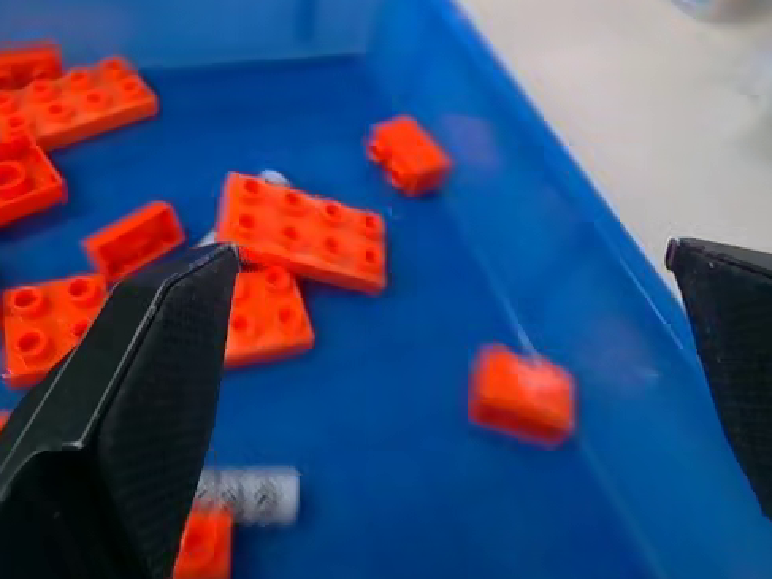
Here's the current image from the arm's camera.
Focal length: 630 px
Q: Need to know how long the small orange block near (328, 241) is before moving on.
A: Somewhere around 6 cm.
Q: From where this photo was taken, how far away is the small orange block near (328, 241)?
A: Maybe 22 cm.
